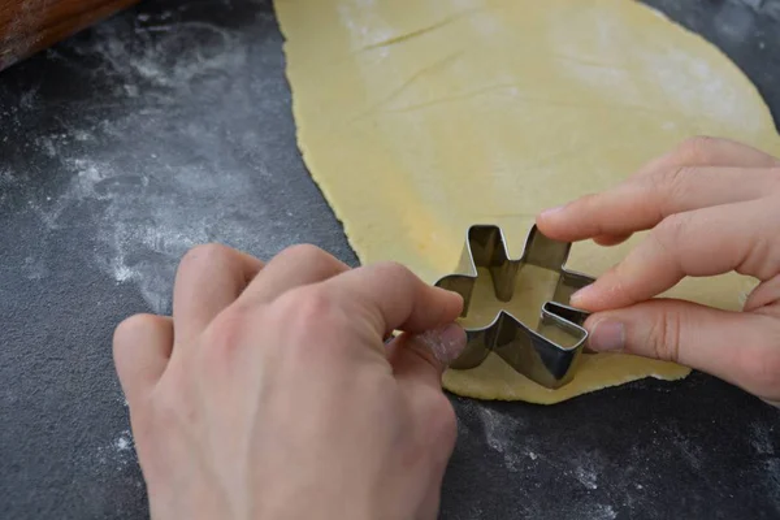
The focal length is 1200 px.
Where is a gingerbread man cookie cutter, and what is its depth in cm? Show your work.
Position in the image: (510, 328)
Endpoints: (480, 225), (562, 385)
Size in pixels = sqrt((562 - 480)**2 + (385 - 225)**2) = 180 px
Physical size ~ 6.2 cm
Depth = focal length * physical size / size in pixels = 1200 * 6.2 / 180 = 41.3 cm
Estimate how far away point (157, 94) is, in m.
0.505
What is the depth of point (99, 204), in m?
0.461
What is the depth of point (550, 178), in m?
0.475
